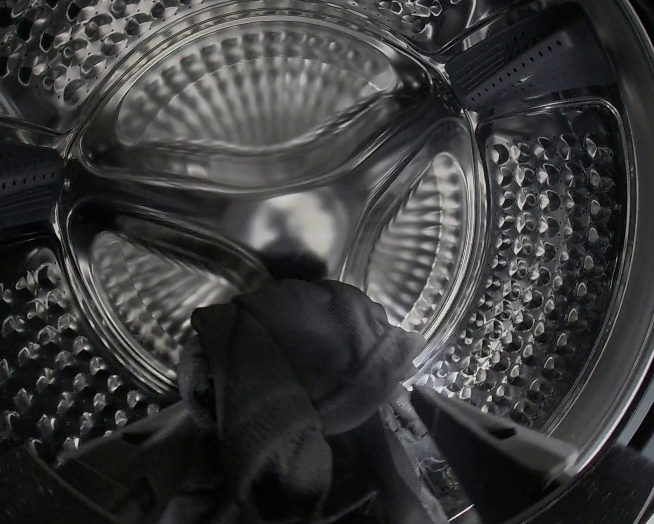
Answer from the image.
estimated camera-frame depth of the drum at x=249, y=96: 15.0 cm.
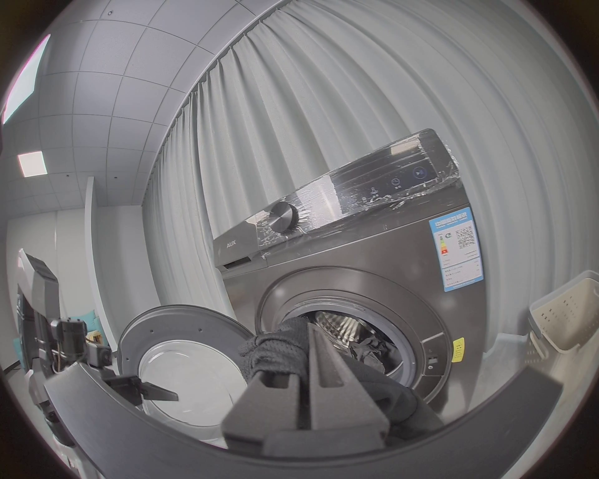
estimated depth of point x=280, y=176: 84.1 cm.
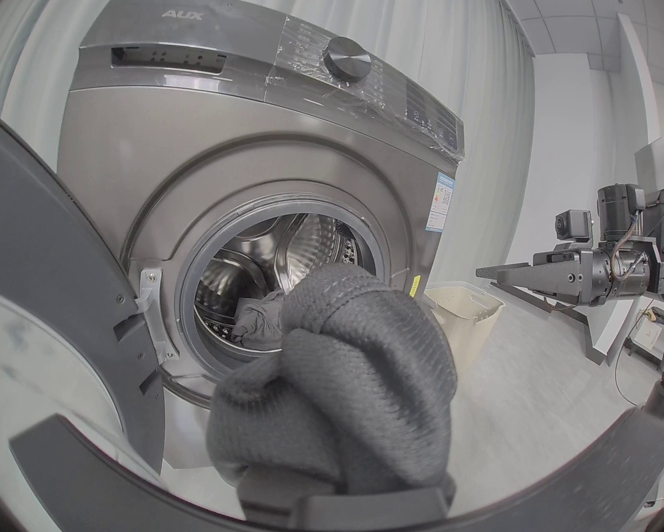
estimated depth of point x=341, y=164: 24.2 cm.
